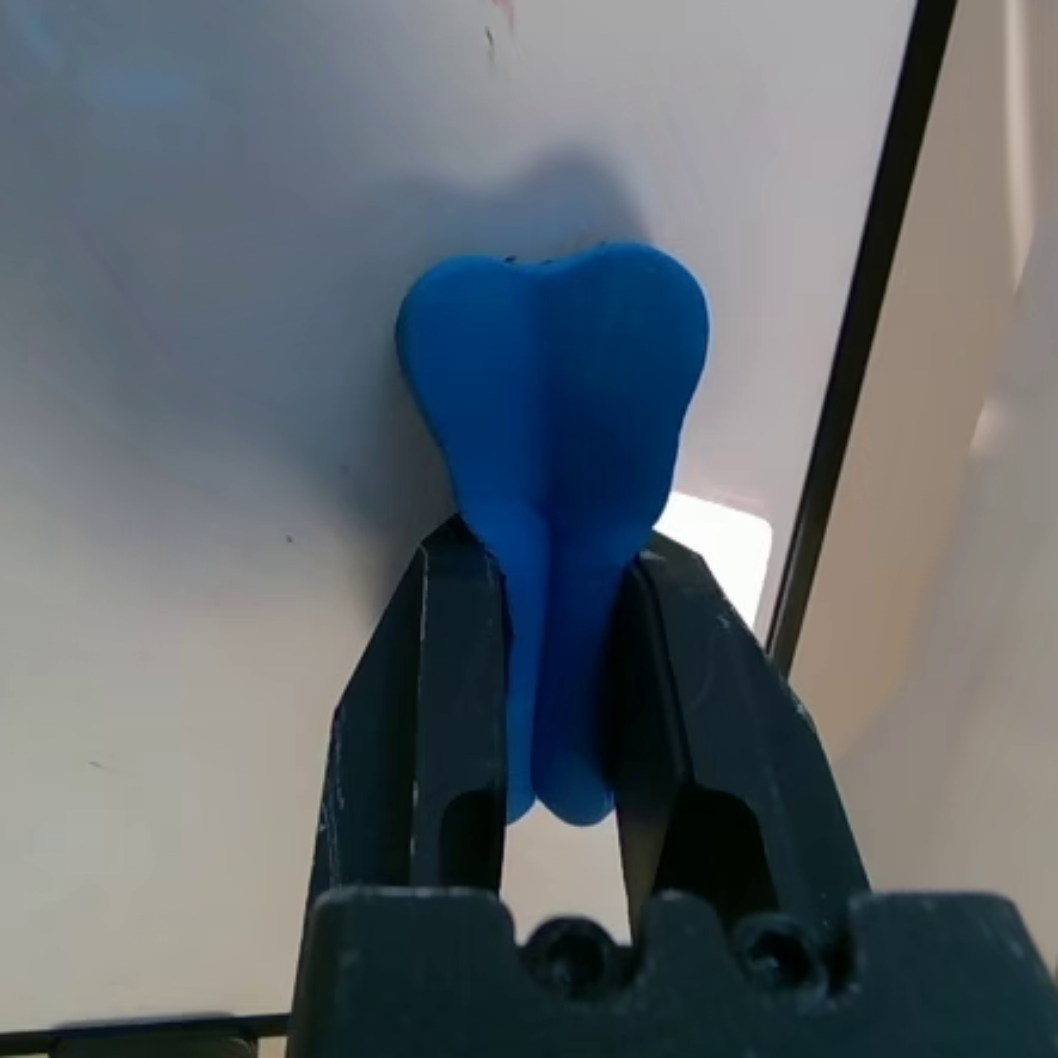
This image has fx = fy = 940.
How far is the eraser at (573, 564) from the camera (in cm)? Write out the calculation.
Actual size ≈ 6.7 cm
Endpoints: (547, 261), (596, 823)
Size in the image = √((596 − 547)² + (823 − 261)²) = 564 px
Depth = focal length × actual size / size in the image = 940 × 6.7 / 564 = 11.2 cm
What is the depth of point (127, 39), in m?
0.107
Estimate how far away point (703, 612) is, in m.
0.098
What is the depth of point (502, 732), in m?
0.084
